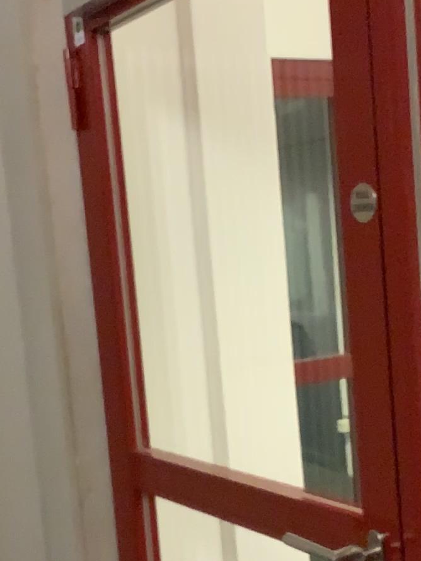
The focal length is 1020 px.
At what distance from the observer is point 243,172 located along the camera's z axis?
111 inches

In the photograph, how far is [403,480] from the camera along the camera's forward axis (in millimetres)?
1503

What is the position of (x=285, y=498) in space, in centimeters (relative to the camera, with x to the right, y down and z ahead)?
(13, 38, 174)

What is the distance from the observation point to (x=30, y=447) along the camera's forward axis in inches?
107

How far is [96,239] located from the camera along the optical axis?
232 centimetres

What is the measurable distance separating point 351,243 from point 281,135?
1906 mm

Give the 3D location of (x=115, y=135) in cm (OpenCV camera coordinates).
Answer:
(-22, -34, 245)

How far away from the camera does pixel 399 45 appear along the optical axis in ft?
4.84

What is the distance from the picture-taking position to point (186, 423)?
2.77 meters

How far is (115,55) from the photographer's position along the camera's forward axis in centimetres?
266

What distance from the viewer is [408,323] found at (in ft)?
4.82

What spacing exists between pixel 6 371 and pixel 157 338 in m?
0.41

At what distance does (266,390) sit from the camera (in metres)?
2.84

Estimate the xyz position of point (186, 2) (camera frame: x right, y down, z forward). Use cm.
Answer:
(-6, -72, 271)
